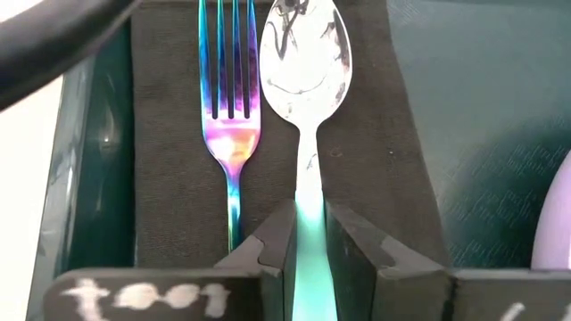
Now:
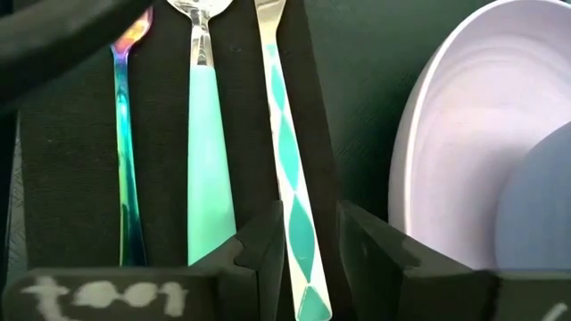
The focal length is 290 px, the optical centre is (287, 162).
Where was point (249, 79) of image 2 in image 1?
[353, 186]
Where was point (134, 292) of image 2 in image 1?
on the gripper
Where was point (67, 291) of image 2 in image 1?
on the gripper
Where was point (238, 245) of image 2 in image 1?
on the gripper
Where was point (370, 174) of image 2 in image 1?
hidden
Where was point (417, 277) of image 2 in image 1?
on the gripper
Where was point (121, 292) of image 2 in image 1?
on the gripper
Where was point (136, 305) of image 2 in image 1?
on the gripper
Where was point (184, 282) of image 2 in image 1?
on the gripper
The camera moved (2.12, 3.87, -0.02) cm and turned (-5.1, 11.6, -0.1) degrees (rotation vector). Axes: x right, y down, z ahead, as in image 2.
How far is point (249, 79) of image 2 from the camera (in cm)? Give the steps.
Same point in image 1: (353, 186)
Lens distortion: small
Without the rotation = (353, 186) rotated by (5.1, -11.6, 0.1) degrees = (293, 160)
Disparity in y = 160 - 79 = 81 px
Pixels from centre = 160 - 162 = -2 px
Depth = (focal length · move down - pixels from centre · move ahead) / disparity = (290 · 3.87 - (-2) · (-0.02)) / 81 = (1122.3 - 0.04) / 81 = 1122.26 / 81 = 13.9 cm
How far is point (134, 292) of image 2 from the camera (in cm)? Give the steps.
Same point in image 1: it moves with the camera, so can't triangulate
Depth by eye ≈ 3.5 cm
